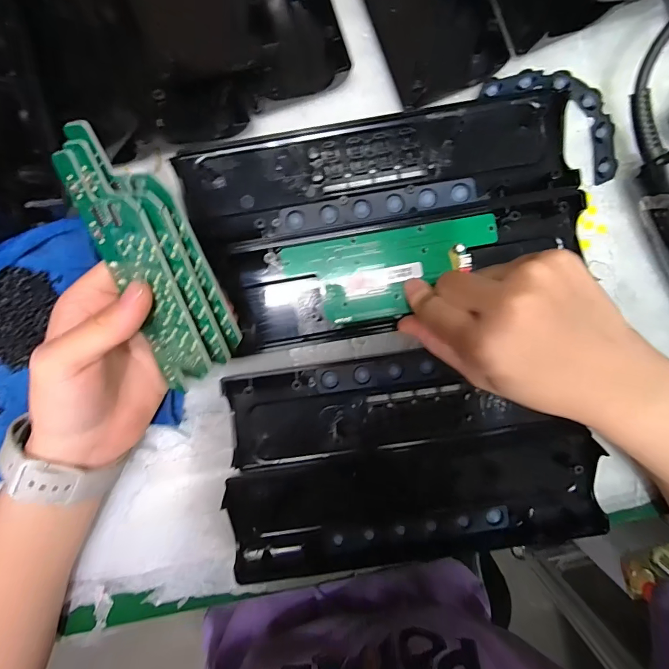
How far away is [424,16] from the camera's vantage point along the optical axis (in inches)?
9.74

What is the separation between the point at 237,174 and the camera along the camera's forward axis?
0.824 ft

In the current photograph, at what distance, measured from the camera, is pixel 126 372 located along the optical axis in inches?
8.84

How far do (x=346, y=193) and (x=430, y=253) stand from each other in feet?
0.221

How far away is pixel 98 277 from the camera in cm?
20.7

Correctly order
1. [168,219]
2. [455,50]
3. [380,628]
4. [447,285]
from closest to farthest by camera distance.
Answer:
[168,219] < [447,285] < [455,50] < [380,628]

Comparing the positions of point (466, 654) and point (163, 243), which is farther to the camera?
point (466, 654)

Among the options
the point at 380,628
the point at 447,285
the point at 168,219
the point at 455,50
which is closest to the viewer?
the point at 168,219

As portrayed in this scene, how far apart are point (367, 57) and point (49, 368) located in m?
0.260

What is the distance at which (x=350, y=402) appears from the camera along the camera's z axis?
264 mm

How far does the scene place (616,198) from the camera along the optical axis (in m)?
0.256

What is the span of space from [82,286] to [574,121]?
32.2cm

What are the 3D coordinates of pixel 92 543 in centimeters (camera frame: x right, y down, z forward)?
(-16.7, 14.4, 26.7)

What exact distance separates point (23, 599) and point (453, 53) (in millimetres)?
428

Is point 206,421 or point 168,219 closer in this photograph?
point 168,219

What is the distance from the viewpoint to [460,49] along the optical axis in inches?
9.65

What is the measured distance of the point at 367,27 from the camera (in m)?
0.248

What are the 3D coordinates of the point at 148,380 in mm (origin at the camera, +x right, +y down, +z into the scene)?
(-113, 28, 234)

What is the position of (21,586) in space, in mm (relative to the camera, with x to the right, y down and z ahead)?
(-183, 147, 225)

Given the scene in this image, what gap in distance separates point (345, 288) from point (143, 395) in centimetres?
14.0

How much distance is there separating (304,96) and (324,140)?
0.110 feet

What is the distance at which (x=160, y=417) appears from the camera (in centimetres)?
25.3
